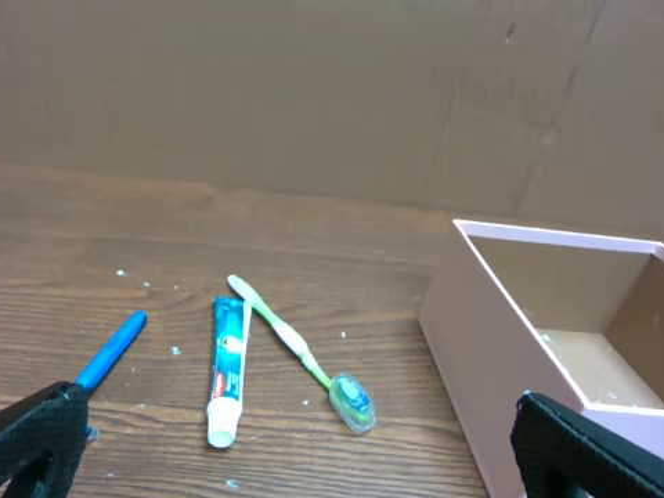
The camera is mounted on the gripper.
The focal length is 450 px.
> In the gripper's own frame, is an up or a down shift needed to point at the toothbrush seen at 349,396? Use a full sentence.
For pointing at the toothbrush seen at 349,396, the required vertical shift in the gripper frame is down.
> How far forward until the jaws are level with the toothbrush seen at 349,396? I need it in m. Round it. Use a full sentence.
In the pointing direction, the distance still to close between the jaws and the toothbrush seen at 349,396 is 0.15 metres.
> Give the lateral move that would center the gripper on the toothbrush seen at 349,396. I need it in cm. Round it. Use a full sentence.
I need to move sideways to line up with the toothbrush seen at 349,396, and the move is 3 centimetres to the right.
